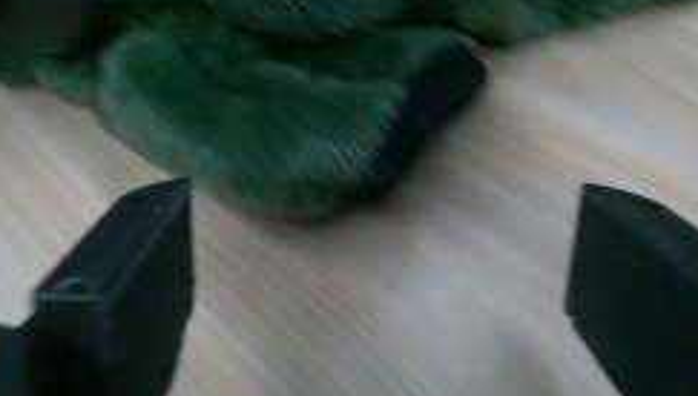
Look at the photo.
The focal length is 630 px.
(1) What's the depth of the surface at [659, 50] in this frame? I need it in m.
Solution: 0.159 m
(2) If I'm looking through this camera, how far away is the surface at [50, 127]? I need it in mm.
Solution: 154 mm
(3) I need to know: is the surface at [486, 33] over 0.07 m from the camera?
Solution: yes
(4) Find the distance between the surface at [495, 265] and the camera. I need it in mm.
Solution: 132 mm
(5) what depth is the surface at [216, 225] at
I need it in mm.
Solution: 139 mm
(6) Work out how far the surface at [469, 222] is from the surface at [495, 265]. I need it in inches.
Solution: 0.4 in
